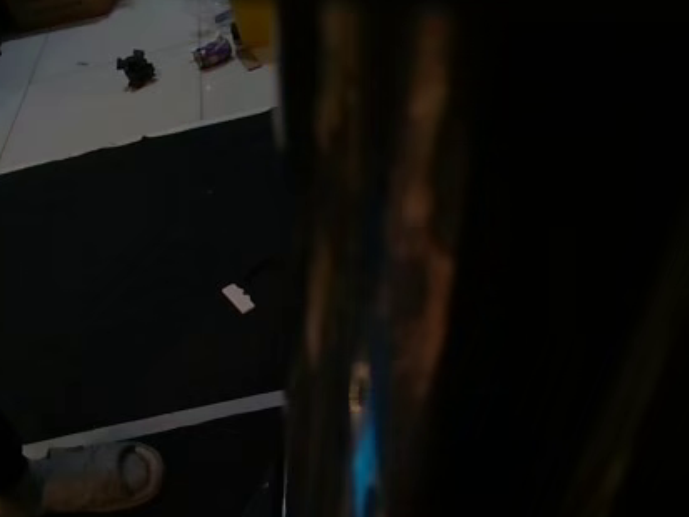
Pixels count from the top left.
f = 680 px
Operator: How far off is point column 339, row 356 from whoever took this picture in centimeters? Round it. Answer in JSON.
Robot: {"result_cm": 7}
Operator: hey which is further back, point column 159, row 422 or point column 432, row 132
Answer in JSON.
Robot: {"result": "point column 159, row 422"}
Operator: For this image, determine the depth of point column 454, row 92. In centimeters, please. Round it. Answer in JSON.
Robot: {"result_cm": 6}
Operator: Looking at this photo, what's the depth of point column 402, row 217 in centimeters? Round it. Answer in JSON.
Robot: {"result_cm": 6}
